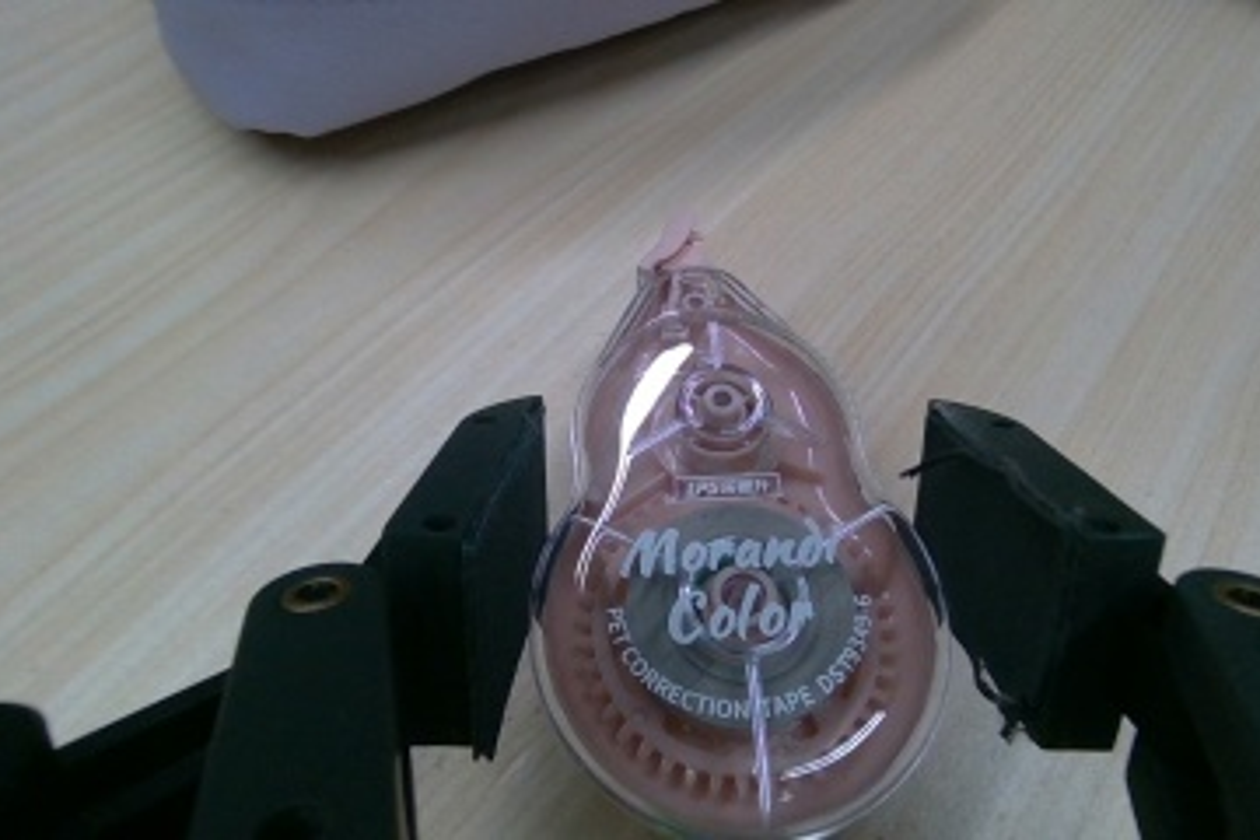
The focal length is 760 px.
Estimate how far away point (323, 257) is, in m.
0.16
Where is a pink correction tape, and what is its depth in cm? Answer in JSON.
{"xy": [740, 649], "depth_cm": 7.3}
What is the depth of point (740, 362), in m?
0.09
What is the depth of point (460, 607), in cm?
7.0
